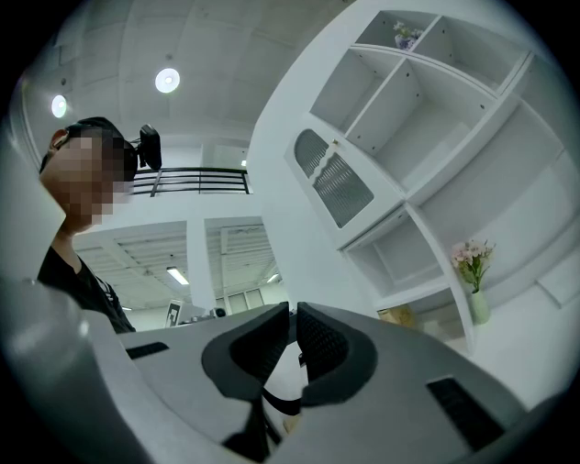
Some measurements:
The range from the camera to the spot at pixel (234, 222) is 191 cm.
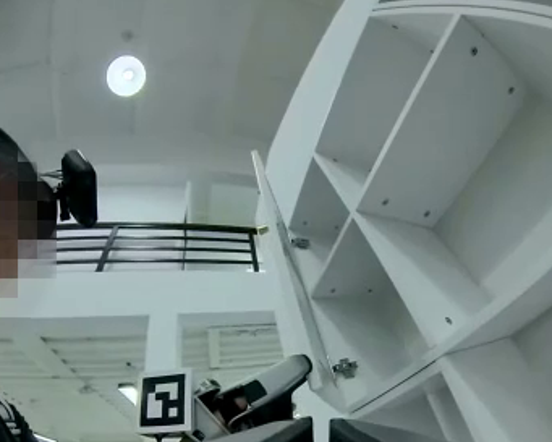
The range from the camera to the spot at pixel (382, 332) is 59 cm.
